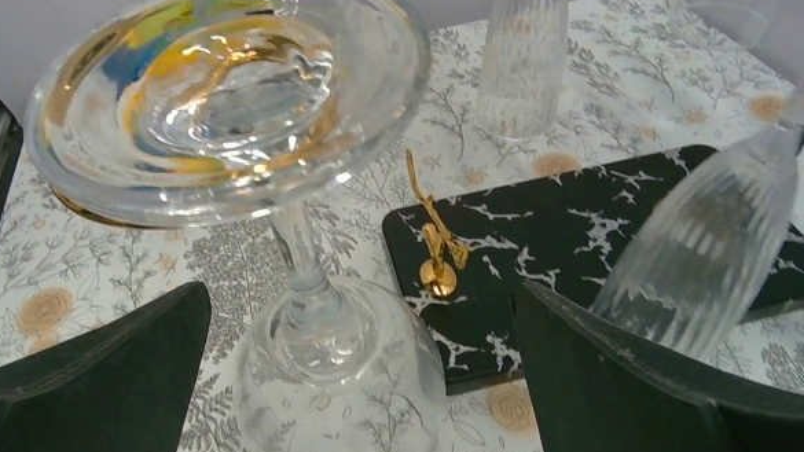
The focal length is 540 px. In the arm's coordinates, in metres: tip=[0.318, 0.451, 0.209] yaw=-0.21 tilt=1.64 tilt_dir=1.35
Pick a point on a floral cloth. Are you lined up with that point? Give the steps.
Floral cloth: pixel (643, 92)
Spot straight below the gripper: (359, 295)
Offset right in the image ≈ 0.241 m
Offset up in the image ≈ 0.336 m
Image right, in the arm's axes = (cos(yaw), sin(yaw)) = (cos(-0.21), sin(-0.21)) = (0.978, -0.208)
Image up, in the arm's axes = (-sin(yaw), cos(yaw)) = (0.208, 0.978)
Move = offset right × image right + offset up × image up = 0.241 × (0.978, -0.208) + 0.336 × (0.208, 0.978) = (0.306, 0.278) m
Goal = tip + move = (0.318, 0.451) + (0.306, 0.278) = (0.624, 0.729) m
Length of the move = √(0.306² + 0.278²) = 0.413 m
Lined up (within 0.02 m)? 0.413 ≥ 0.02, so no
